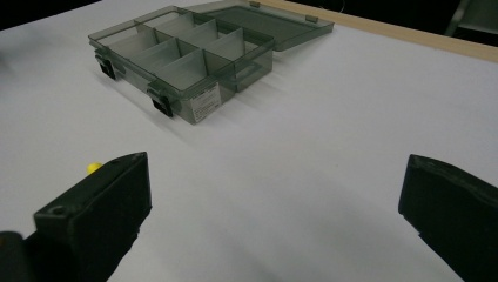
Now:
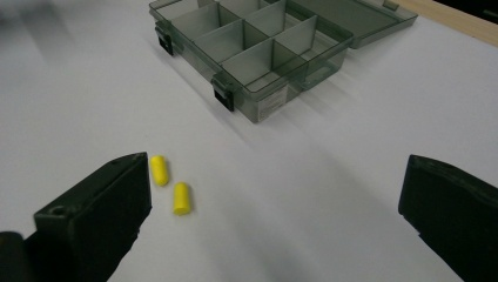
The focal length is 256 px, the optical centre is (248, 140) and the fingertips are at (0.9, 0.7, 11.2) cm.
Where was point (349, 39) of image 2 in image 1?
[270, 42]
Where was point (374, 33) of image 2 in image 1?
[296, 38]
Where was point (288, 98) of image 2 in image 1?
[223, 98]
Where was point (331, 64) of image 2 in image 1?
[257, 63]
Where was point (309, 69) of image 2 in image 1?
[236, 69]
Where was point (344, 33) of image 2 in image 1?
[266, 38]
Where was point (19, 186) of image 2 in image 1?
out of view
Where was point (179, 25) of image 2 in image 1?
[116, 49]
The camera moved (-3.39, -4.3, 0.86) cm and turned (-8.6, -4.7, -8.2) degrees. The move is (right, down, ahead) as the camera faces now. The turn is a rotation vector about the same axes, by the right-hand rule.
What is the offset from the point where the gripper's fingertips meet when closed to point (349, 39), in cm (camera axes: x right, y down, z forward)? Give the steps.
Match in image 1: (270, 42)
Lens distortion: small
Without the rotation = (270, 42) rotated by (8.6, 4.7, 8.2) degrees = (312, 0)
Shift in y = 0 - 39 = -39 px
Pixels from centre = 0 - 140 = -140 px
Depth = (focal length * move down - pixels from centre * move ahead) / shift = (256 * (-4.3) - (-140) * 0.86) / (-39) = (-1100.8 - (-120.4)) / (-39) = -980.4 / (-39) = 25.1 cm
Right of the camera = (x - centre x) * depth / focal length = (349 - 248) * 25.1 / 256 = 9.9 cm
Down from the camera = (y - centre y) * depth / focal length = (39 - 140) * 25.1 / 256 = -9.9 cm
From the fingertips = (right, down, depth) - fingertips = (9.9, -9.9, 25.1) - (0.9, 0.7, 11.2) = (9.0, -10.6, 13.9) cm
Would closing now pinch that exact spot? no
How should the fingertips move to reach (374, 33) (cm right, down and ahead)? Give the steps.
Match in image 1: (296, 38)
Lens distortion: small
Without the rotation = (296, 38) rotated by (8.6, 4.7, 8.2) degrees = (341, -2)
Shift in y = -2 - 33 = -35 px
Pixels from centre = -2 - 140 = -142 px
Depth = (focal length * move down - pixels from centre * move ahead) / shift = (256 * (-4.3) - (-142) * 0.86) / (-35) = (-1100.8 - (-122.12)) / (-35) = -978.68 / (-35) = 28.0 cm
Right of the camera ≈ 13.8 cm
Down from the camera ≈ -11.8 cm
From the fingertips = (right, down, depth) - fingertips = (13.8, -11.8, 28.0) - (0.9, 0.7, 11.2) = (12.9, -12.5, 16.8) cm
Would closing now pinch that exact spot? no
